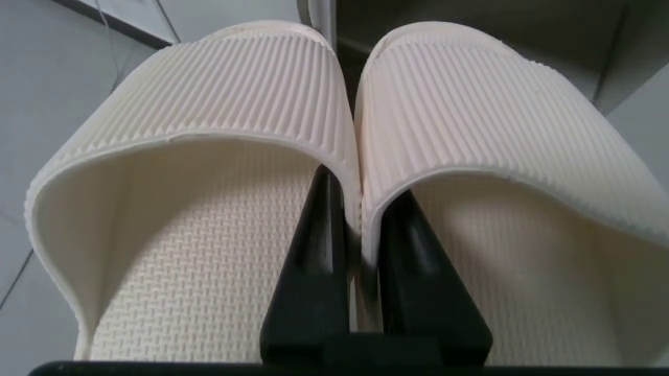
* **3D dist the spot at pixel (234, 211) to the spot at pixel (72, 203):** 8 cm
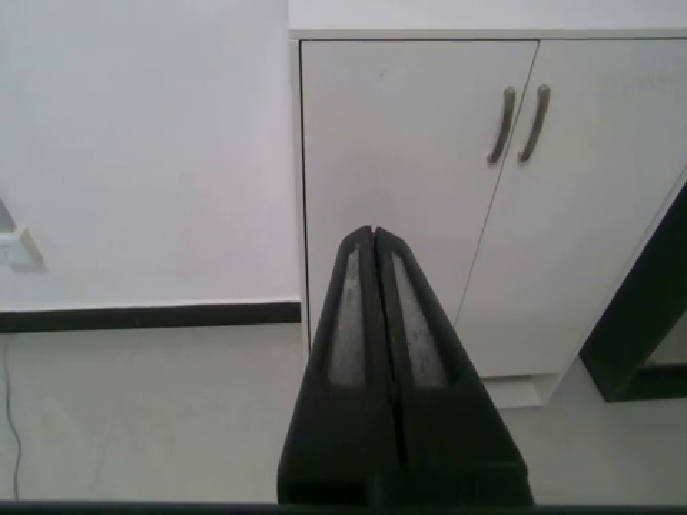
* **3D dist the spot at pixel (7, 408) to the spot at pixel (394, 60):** 102 cm
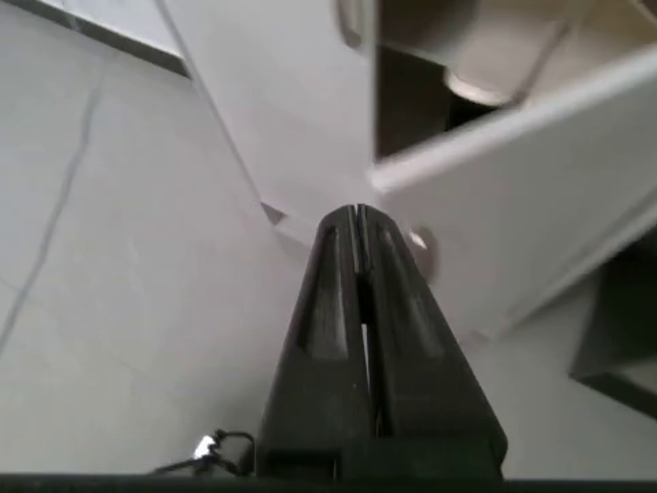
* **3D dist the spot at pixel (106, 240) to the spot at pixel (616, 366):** 110 cm
